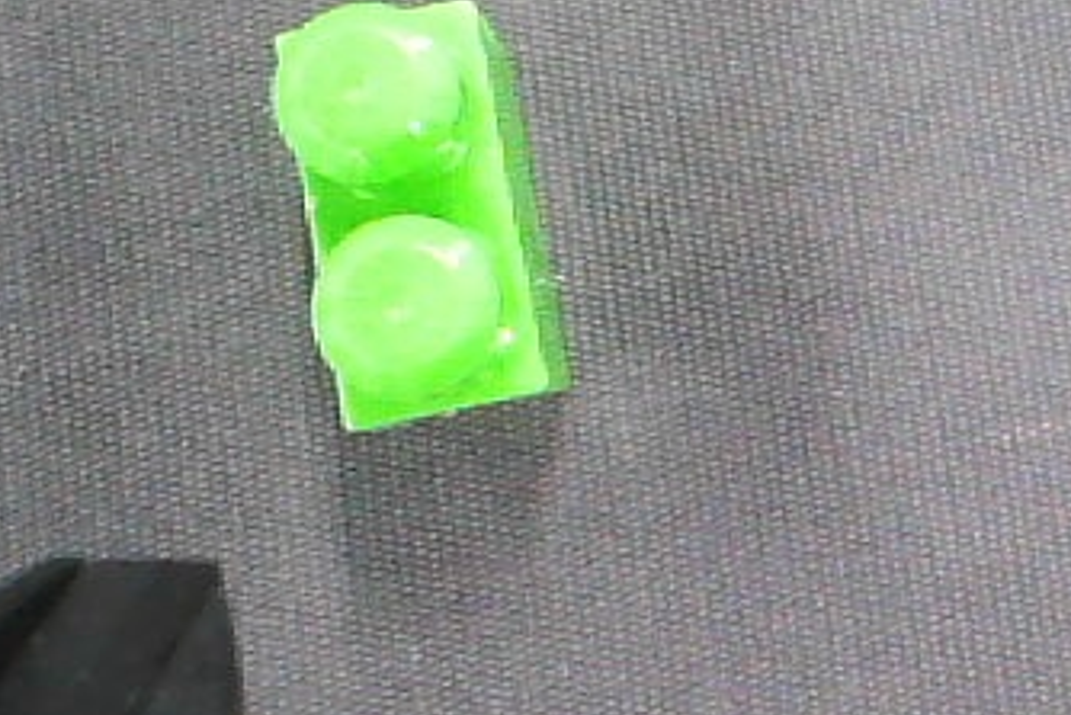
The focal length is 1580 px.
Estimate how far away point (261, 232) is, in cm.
27.4
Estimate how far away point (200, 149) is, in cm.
27.5
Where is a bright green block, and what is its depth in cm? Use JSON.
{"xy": [396, 100], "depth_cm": 21.8}
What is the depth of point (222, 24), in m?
0.28
